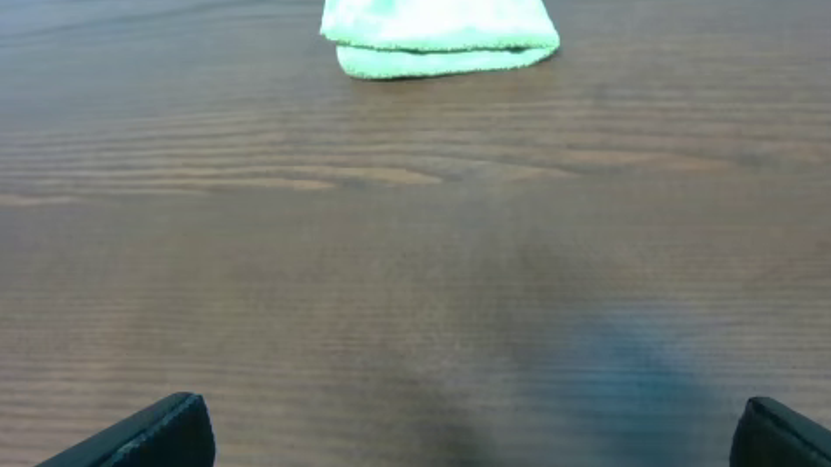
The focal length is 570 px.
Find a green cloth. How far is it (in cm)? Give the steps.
Location: (432, 13)
Edge pixels: (323, 17), (541, 1)
Span in pixels = sqrt((541 - 323)^2 + (17 - 1)^2) = 219 px
Physical span: about 14.7 cm
Distance from the camera = focal length * physical span / span in pixels = 570 * 14.7 / 219 = 38.3 cm
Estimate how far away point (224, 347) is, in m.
0.257
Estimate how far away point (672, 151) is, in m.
0.314
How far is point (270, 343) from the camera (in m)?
0.256
